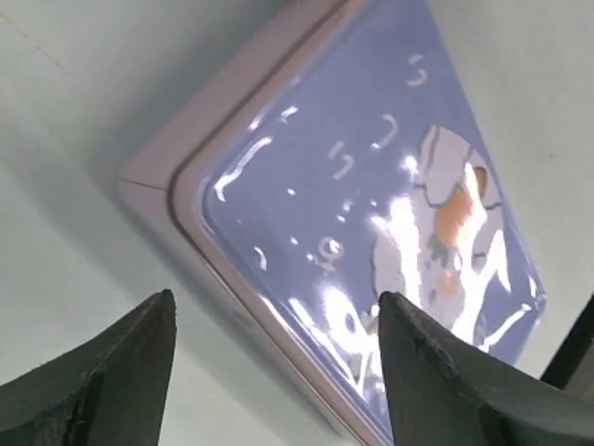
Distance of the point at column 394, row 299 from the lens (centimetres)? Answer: Approximately 13.7 centimetres.
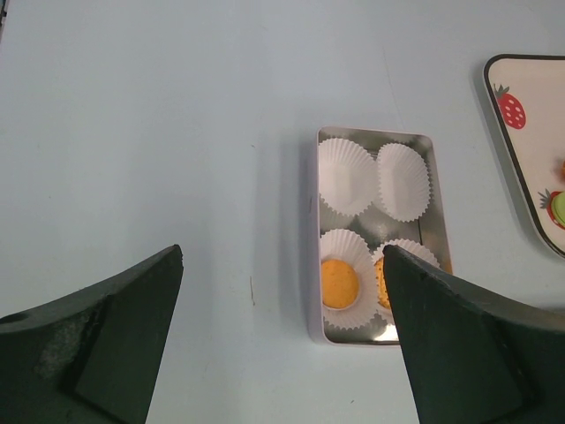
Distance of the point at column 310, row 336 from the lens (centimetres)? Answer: Approximately 29.4 centimetres.
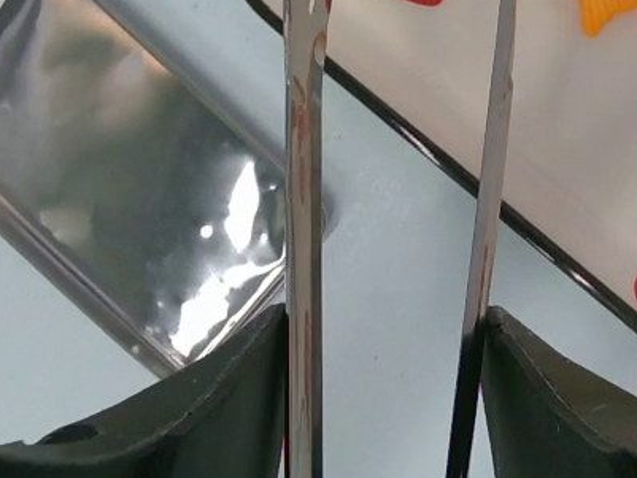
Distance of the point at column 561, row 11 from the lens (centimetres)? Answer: Approximately 23.3 centimetres.
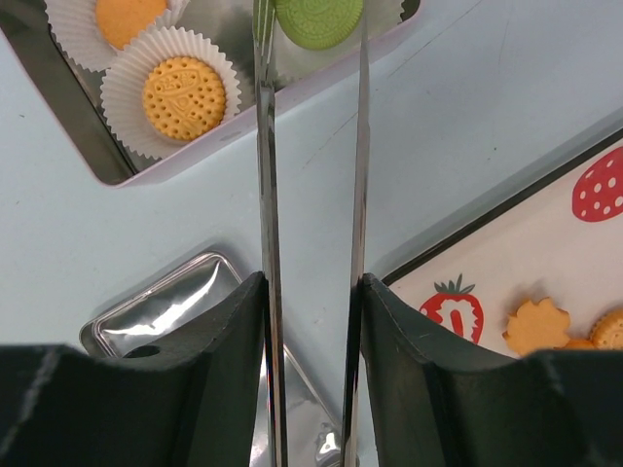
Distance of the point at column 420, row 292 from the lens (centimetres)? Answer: Approximately 25.5 centimetres.
